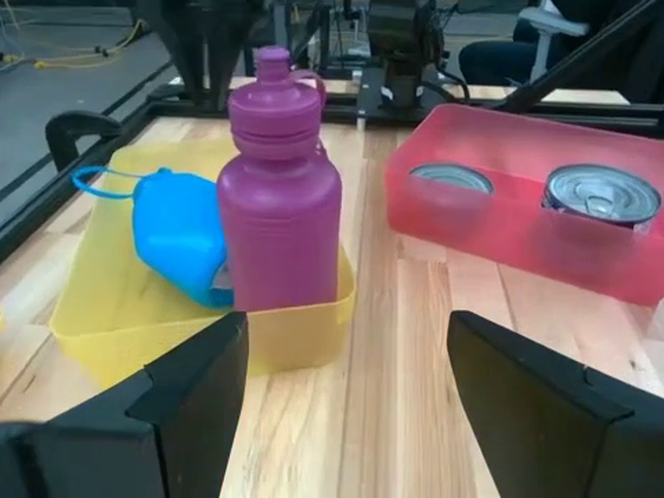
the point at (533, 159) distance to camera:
50.7 centimeters
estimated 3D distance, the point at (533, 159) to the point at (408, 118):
18.5 centimeters
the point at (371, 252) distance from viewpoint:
42.0 centimeters
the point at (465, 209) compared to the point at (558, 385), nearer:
the point at (558, 385)
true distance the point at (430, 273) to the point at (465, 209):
6.2 centimeters
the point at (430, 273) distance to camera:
39.7 centimeters
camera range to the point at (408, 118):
62.4 centimeters
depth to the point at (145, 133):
62.2 centimeters
